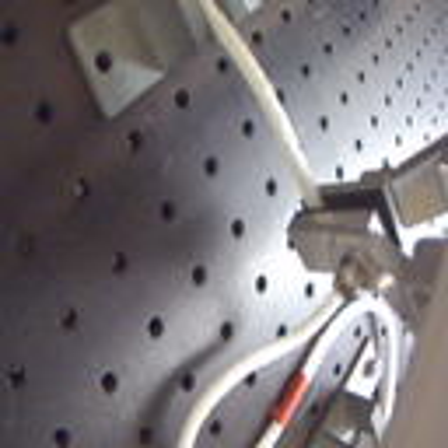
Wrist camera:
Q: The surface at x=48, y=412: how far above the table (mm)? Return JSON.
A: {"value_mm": 0}
